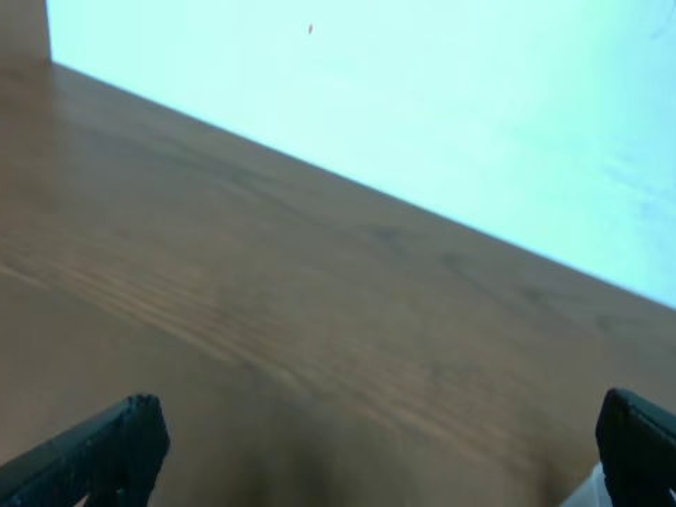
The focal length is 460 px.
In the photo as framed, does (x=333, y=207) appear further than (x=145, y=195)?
Yes

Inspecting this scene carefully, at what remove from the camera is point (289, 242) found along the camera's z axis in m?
0.497

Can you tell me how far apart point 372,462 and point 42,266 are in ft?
0.994

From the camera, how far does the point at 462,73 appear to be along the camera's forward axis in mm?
533

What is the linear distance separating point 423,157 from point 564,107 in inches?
7.01

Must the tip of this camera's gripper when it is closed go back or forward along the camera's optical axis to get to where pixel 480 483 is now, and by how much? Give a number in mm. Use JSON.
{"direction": "forward", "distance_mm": 235}

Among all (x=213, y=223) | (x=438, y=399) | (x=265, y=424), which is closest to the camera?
(x=265, y=424)

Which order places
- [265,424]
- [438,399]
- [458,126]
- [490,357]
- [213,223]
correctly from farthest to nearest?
[458,126], [213,223], [490,357], [438,399], [265,424]

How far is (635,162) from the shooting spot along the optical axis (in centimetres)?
52.1

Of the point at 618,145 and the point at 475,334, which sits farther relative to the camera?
the point at 618,145

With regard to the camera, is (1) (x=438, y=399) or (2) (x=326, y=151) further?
(2) (x=326, y=151)

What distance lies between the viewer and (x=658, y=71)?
0.469 meters

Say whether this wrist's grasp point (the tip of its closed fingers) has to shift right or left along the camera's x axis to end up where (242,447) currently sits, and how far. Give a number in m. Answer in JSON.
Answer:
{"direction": "left", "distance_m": 0.069}

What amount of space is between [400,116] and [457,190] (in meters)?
0.124

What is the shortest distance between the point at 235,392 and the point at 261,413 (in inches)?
0.98

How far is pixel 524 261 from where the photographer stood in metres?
0.601

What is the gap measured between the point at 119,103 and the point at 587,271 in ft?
2.238

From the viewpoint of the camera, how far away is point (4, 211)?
1.382 feet

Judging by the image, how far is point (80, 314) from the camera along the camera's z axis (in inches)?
14.04

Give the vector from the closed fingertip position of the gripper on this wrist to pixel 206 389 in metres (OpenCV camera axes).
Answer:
(-0.100, 0.064, 0.240)

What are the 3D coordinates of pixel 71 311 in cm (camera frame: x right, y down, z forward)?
(-20.1, 4.4, 35.7)

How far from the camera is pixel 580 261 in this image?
0.604 metres

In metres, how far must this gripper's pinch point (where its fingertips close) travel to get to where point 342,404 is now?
0.271

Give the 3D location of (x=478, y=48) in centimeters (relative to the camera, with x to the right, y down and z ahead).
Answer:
(16.1, -23.6, 51.4)

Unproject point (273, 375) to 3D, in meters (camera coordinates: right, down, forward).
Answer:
(-0.049, 0.094, 0.359)

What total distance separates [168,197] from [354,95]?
0.859 feet

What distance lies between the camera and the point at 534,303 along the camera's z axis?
0.530m
